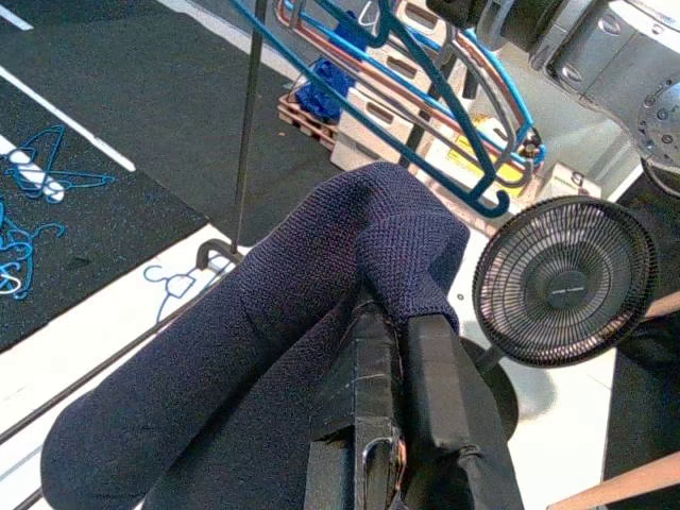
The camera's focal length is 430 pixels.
What depth would a depth sensor at the camera report for the spot at pixel <643, 123> in m?
approx. 0.209 m
State how much farther from the camera the spot at pixel <184, 210> is than the spot at pixel <578, 23>. (Unit: m)
approx. 0.932 m
Tell me the distance between the camera and the spot at pixel <436, 374>. (Unit: m)
approx. 0.067 m
How distant is the spot at pixel <366, 182> from the spot at pixel <607, 454> in m?
approx. 1.207 m
The spot at pixel <366, 182> or the spot at pixel <607, 454>, which one's closer?
the spot at pixel <366, 182>
Give me the range from the camera to the spot at pixel <648, 301>. (Unit: m)
approx. 0.779 m
